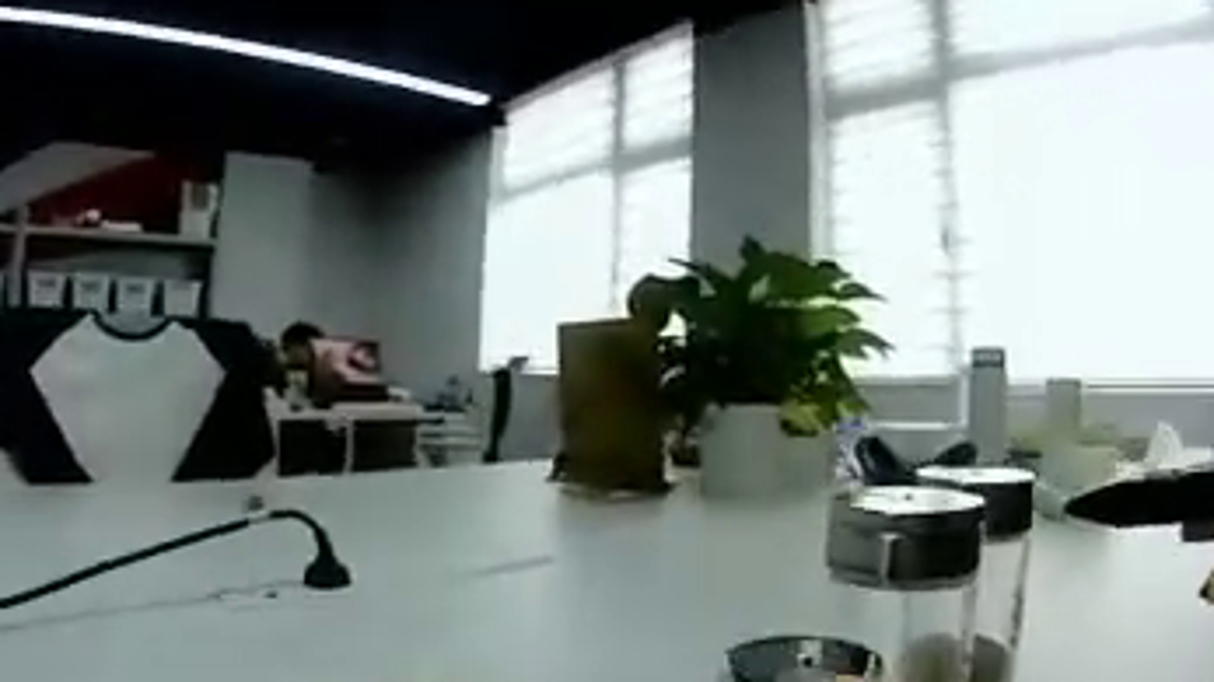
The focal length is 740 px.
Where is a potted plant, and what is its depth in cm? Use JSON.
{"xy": [757, 341], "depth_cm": 99.9}
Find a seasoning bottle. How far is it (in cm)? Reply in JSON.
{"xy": [904, 540], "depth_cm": 21.4}
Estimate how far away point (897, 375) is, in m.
2.520
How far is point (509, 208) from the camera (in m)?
4.367
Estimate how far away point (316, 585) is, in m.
0.494
